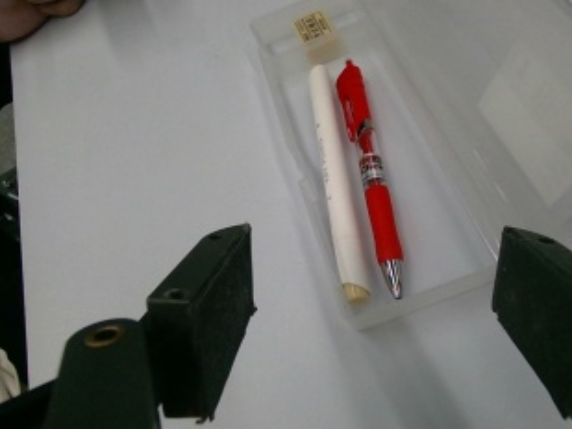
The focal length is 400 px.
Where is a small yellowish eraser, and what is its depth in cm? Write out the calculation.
Position in the image: (317, 32)
Endpoints: (304, 44), (334, 30)
Apparent size = √((334 − 304)² + (44 − 30)²) = 33 px
True size ≈ 2.1 cm
Distance from the camera = focal length × true size ÷ apparent size = 400 × 2.1 ÷ 33 = 25.5 cm
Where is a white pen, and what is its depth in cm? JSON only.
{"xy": [341, 208], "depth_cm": 18.9}
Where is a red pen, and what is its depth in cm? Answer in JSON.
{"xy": [350, 84], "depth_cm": 22.6}
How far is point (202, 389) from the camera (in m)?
0.072
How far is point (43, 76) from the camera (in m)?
0.327
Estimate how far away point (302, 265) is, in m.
0.194
